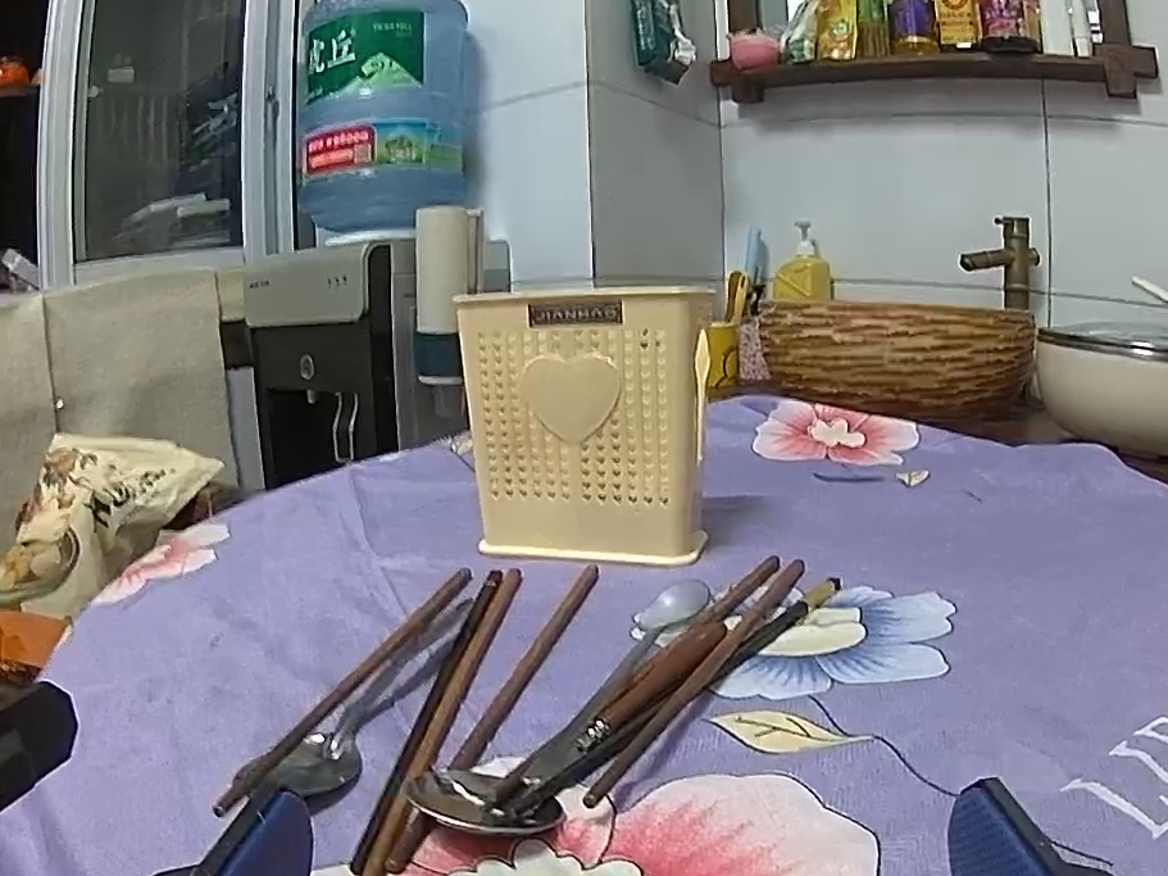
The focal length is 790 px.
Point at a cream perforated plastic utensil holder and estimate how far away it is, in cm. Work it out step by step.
Position in the image: (586, 386)
Edges: (471, 419), (702, 426)
Span in the image = √((702 − 471)² + (426 − 419)²) = 231 px
Actual span ≈ 13.2 cm
Depth = focal length × actual span / span in the image = 790 × 13.2 / 231 = 45.1 cm
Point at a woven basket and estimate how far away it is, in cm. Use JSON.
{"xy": [921, 363], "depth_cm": 84.9}
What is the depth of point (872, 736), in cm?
25.8
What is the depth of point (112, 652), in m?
0.343
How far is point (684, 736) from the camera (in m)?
0.272
